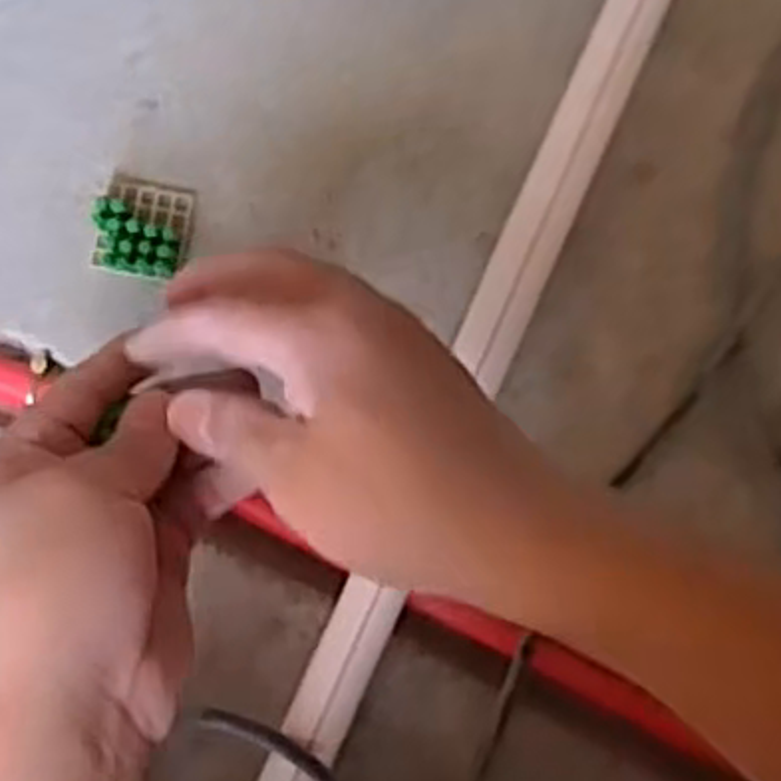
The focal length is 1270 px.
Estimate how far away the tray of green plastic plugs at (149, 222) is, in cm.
56.9
